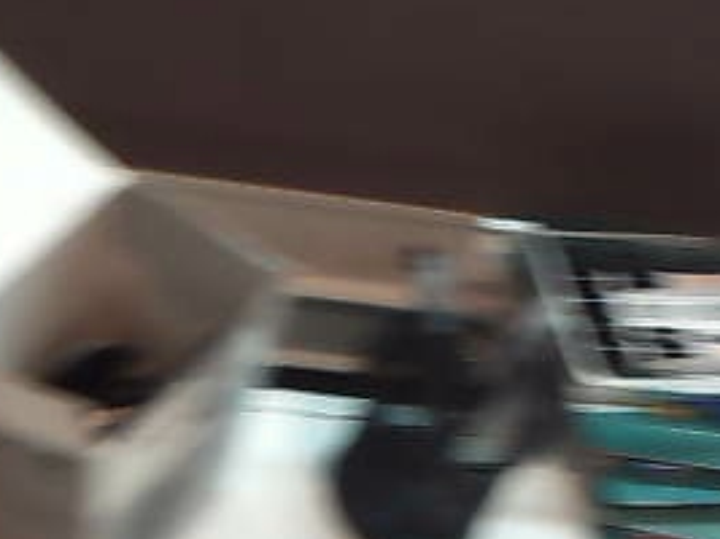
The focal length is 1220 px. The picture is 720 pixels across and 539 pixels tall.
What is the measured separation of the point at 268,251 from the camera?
2.394ft

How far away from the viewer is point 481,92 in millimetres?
679

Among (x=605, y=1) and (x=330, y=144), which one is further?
(x=330, y=144)

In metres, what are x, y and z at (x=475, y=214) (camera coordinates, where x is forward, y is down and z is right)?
(0.752, -0.033, 0.069)

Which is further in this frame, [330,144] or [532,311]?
[330,144]

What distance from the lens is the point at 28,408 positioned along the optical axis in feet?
1.329

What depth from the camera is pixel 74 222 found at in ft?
1.607

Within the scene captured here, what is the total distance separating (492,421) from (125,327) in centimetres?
17.5

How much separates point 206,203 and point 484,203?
0.165 m

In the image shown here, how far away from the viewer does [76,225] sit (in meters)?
0.494

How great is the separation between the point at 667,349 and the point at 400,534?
17.1 cm

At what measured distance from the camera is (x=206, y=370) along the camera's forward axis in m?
0.454

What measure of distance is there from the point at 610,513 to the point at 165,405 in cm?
29.8

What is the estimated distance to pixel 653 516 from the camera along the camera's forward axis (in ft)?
2.133

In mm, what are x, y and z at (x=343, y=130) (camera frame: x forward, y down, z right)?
(695, -78, -9)

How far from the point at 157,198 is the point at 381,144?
240mm

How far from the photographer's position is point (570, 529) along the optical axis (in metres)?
0.649

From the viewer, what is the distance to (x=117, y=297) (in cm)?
55.4

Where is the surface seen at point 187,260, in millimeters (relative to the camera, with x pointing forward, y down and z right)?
(501, -4, -71)

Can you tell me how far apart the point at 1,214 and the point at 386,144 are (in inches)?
11.18
